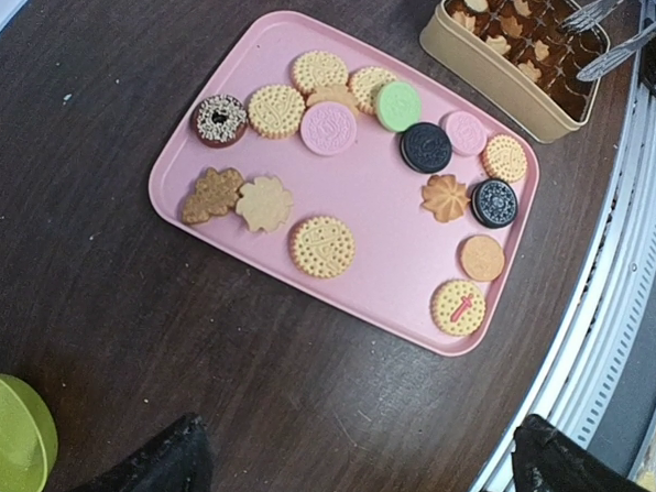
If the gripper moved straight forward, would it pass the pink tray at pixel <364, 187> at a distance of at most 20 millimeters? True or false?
true
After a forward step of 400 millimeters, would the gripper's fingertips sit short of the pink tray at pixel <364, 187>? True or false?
false
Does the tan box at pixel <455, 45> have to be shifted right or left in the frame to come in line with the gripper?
left
